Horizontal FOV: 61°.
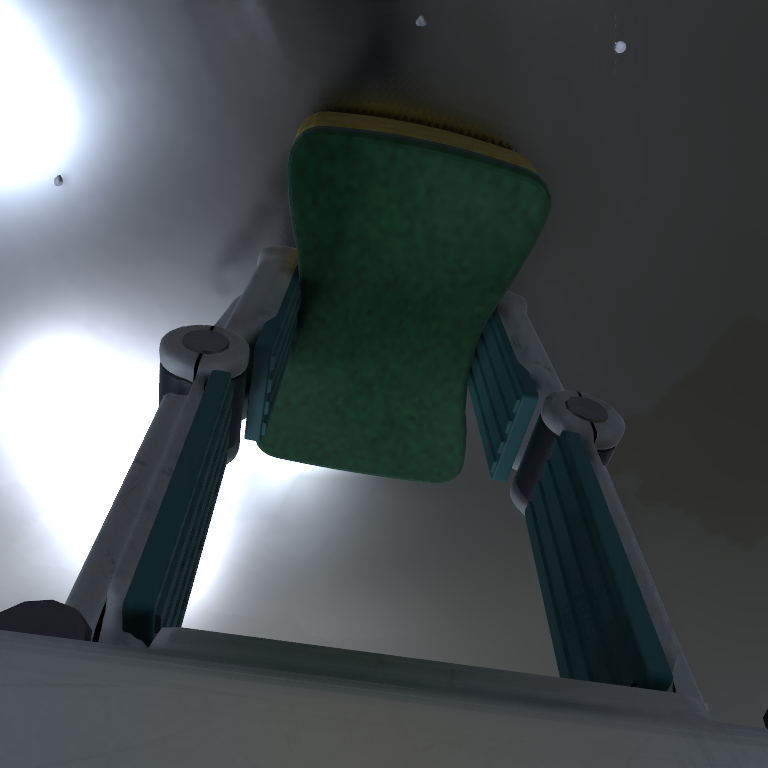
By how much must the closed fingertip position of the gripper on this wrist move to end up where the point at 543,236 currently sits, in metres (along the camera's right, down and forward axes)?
(0.047, -0.032, 0.023)

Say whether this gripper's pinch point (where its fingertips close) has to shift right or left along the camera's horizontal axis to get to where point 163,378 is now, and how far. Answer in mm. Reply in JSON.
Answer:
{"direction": "left", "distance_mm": 43}

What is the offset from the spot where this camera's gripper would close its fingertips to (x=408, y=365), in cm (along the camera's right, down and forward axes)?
(0.6, 0.8, 0.4)

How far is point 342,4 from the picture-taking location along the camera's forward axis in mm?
164

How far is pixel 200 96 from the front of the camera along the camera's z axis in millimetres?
175

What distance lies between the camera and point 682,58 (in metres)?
0.170

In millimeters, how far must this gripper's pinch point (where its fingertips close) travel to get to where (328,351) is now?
16

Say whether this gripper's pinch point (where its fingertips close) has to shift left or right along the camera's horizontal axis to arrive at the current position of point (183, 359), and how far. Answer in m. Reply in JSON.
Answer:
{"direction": "left", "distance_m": 0.038}

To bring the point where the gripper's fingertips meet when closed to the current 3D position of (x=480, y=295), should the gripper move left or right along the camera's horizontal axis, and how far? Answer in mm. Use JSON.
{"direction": "right", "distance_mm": 23}

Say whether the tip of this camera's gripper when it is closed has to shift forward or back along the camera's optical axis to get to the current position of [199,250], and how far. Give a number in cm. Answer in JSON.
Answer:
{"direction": "forward", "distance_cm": 2.5}

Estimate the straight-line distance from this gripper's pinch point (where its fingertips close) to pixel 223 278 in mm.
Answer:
63

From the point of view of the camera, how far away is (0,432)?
233 millimetres

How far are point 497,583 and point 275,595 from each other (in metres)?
0.095

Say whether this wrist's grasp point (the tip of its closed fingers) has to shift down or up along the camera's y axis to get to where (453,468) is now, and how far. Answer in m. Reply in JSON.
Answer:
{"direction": "down", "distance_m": 0.038}

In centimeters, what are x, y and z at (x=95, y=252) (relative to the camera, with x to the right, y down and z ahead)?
(-8.8, -4.0, 19.8)

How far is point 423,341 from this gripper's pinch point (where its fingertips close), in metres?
0.010

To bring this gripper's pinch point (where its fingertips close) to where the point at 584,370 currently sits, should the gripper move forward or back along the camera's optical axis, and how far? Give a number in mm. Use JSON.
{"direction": "forward", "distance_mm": 48}

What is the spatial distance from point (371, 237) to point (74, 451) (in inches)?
5.87

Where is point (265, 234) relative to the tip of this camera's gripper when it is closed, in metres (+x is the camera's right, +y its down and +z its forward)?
(-0.037, -0.032, 0.023)
